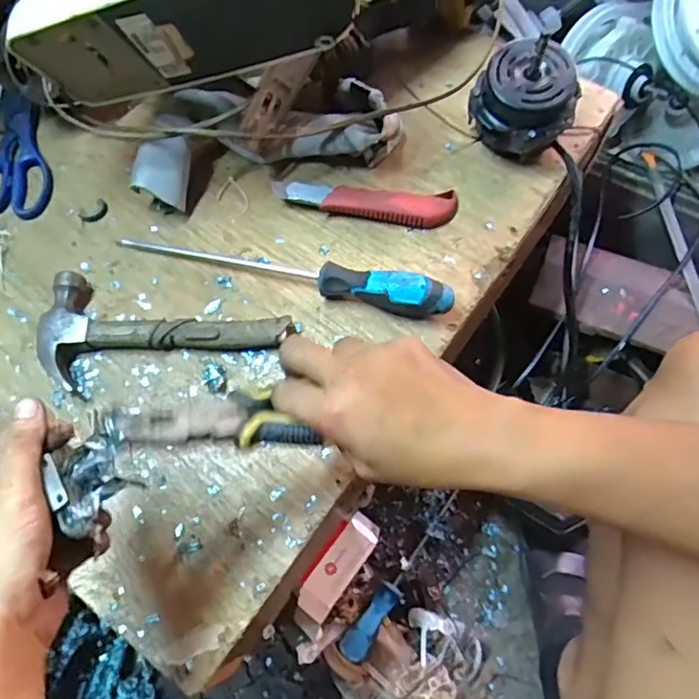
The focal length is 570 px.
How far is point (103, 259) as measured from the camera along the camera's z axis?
516mm

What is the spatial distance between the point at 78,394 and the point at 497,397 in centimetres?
33.8

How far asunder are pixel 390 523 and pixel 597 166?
0.506m

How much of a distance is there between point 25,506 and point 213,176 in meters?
0.366

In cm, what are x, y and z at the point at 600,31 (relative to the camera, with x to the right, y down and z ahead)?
(28.1, -35.6, 63.8)

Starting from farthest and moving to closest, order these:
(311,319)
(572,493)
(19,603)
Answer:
(311,319) > (572,493) > (19,603)

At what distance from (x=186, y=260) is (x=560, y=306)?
15.55 inches

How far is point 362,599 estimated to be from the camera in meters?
0.705

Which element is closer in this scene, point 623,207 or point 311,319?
point 311,319

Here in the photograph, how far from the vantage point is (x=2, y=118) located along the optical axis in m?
0.570

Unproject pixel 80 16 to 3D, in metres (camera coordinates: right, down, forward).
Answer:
(-0.187, -0.232, 0.398)

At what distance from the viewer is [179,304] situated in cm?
49.7

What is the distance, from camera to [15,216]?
535 millimetres

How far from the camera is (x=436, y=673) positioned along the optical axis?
2.107ft

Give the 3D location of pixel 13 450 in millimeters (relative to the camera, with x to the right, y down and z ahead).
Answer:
(-168, 50, 285)

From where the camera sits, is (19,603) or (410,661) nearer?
(19,603)

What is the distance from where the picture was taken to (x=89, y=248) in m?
0.522

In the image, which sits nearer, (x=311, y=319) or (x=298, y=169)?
(x=311, y=319)

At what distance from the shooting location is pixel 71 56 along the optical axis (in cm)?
44.5

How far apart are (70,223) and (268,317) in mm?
215

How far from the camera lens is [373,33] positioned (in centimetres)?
57.8

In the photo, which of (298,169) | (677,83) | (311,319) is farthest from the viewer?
(677,83)

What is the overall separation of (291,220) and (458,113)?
0.197 meters
